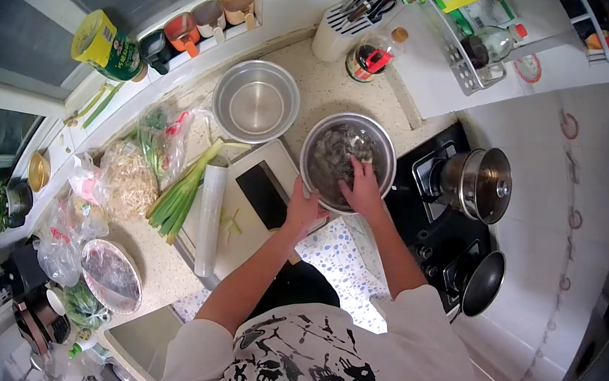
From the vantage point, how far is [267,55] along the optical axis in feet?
1.974

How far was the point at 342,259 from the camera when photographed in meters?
1.543

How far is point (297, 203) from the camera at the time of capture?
1.732 feet

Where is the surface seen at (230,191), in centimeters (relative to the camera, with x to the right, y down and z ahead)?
(-19.7, 0.2, 60.5)

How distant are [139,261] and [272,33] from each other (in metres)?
0.795

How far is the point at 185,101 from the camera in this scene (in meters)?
0.571

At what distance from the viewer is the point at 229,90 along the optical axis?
1.846 ft

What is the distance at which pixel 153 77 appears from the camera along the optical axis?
17.08 inches

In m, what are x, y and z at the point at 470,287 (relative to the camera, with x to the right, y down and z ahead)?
(0.702, 0.408, 0.739)

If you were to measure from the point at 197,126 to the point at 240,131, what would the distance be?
128 mm

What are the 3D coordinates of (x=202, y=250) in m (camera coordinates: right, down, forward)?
(-0.273, 0.162, 0.575)

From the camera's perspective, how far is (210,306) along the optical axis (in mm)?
360

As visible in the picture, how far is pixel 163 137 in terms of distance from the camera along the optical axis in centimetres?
50.8

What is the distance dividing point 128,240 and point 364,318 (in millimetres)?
1700

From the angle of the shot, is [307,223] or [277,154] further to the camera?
[277,154]

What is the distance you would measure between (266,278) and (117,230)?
21.91 inches

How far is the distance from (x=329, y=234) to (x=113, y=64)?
1.452 meters

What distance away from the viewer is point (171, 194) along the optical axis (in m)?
0.557

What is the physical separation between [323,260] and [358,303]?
486mm

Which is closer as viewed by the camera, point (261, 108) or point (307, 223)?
point (307, 223)
